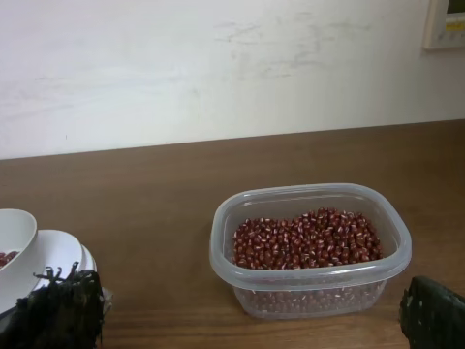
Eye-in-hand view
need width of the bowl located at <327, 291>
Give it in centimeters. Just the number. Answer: 15.6
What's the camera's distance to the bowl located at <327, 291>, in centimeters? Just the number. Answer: 24.4
